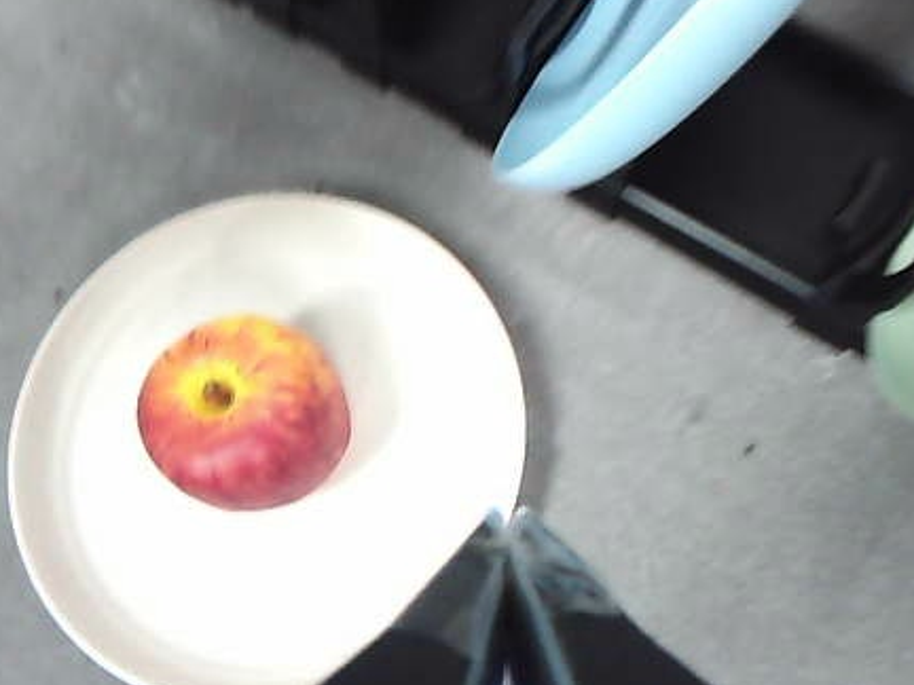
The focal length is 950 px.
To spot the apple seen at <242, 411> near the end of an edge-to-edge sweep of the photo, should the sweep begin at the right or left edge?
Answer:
right
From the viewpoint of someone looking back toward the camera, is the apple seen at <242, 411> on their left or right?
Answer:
right
